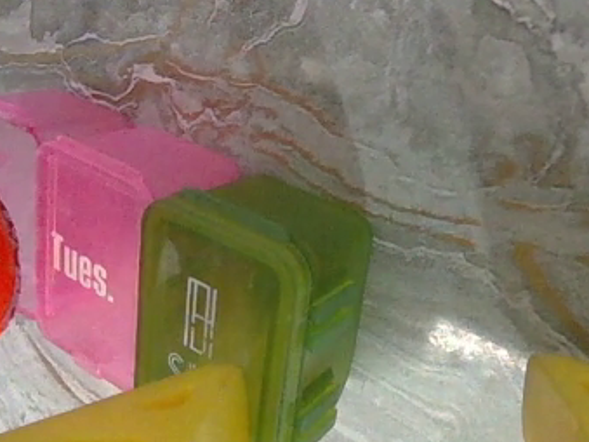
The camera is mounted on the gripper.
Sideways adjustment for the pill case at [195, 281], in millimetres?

Laterally, the pill case at [195, 281] lies away from the gripper tips by 27 millimetres left.

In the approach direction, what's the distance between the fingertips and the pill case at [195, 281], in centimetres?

Along where the gripper points, the separation between its tips and the pill case at [195, 281] is 0.9 centimetres.

